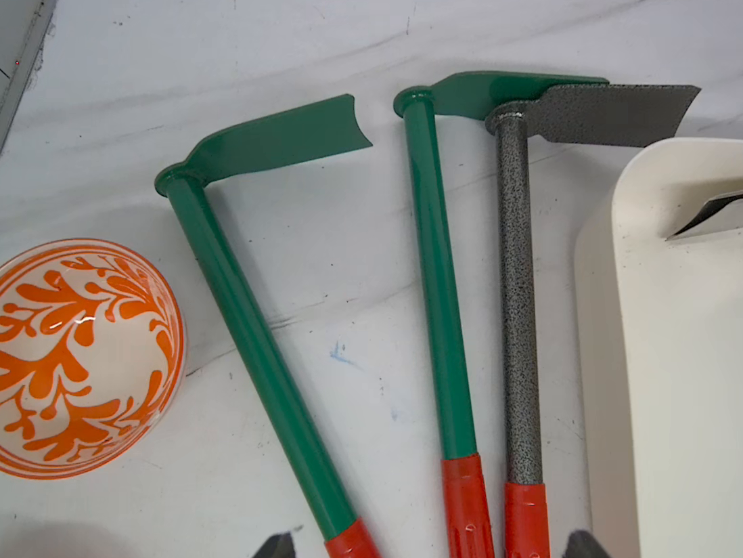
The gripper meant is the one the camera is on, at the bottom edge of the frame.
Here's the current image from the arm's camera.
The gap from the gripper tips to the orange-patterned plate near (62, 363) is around 0.261 m.
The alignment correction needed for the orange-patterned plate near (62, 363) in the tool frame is 0.201 m to the left and 0.064 m down.
